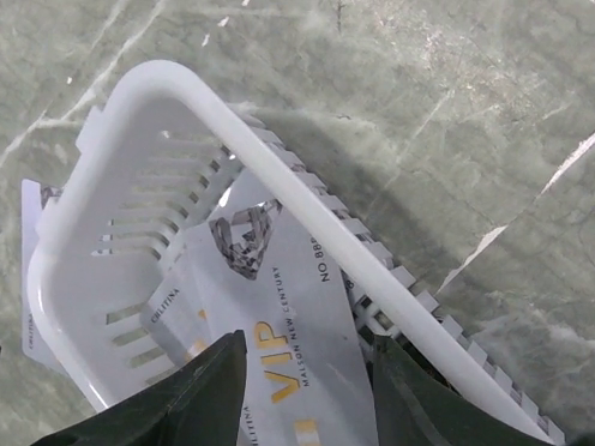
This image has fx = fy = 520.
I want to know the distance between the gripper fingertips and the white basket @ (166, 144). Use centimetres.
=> 7 centimetres.
